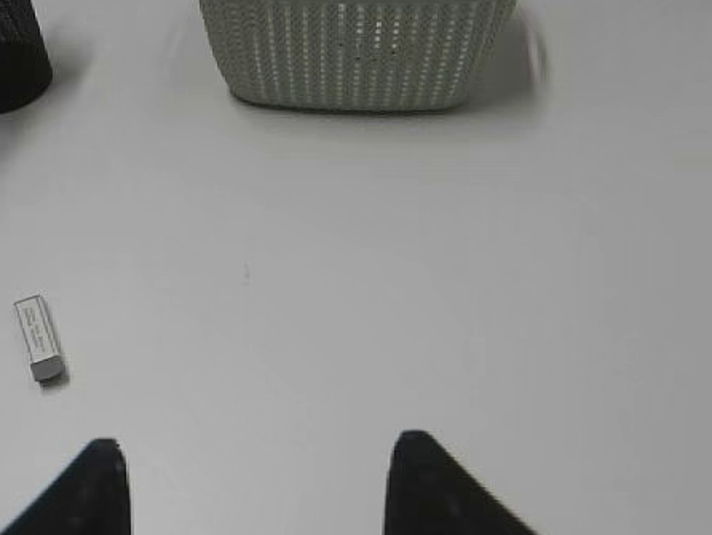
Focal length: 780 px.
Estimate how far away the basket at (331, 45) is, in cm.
46.9
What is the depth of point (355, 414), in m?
0.37
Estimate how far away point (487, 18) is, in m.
0.44
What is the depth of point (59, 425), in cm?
37.3
